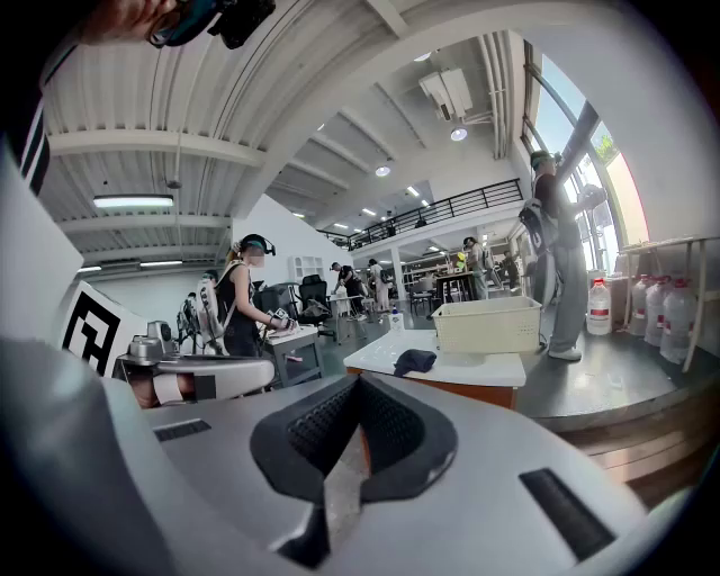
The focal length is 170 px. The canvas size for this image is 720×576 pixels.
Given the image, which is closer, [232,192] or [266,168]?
[266,168]

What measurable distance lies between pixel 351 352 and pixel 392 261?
571.5 cm

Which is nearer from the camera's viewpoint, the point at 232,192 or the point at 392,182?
the point at 232,192

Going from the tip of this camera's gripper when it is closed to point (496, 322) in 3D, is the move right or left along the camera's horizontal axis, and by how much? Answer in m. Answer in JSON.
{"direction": "right", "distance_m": 0.417}

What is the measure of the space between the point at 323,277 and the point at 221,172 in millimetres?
3463

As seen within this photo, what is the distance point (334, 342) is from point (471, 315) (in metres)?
2.305

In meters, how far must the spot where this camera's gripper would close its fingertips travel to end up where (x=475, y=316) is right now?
0.512

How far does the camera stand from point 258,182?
1825 mm

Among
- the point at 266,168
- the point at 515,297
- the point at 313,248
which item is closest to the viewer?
the point at 515,297

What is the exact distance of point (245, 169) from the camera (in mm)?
1752

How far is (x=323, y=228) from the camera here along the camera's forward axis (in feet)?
29.208

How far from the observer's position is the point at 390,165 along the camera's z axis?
6.127 meters

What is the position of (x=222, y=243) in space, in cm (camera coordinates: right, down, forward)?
(-329.7, -111.2, 331.0)

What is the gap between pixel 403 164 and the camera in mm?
5864

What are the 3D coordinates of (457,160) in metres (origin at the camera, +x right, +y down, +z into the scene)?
(3.488, -4.719, 4.793)

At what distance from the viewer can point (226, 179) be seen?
1754mm

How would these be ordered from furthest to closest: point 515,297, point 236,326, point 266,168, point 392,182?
point 392,182
point 266,168
point 236,326
point 515,297

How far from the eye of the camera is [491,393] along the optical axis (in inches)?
13.25

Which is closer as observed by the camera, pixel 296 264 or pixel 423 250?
pixel 296 264

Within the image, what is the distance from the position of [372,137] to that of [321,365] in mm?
6642

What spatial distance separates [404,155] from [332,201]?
4071 millimetres

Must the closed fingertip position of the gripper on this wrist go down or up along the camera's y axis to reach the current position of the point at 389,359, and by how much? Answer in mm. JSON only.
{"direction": "down", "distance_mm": 205}

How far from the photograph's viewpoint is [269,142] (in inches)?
58.13

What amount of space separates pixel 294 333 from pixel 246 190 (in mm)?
2190

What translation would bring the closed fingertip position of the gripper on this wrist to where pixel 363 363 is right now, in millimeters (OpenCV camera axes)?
(18, 218, 490)

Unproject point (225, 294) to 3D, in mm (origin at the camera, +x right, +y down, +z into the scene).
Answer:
(-818, 23, 869)

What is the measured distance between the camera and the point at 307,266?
4.363 m
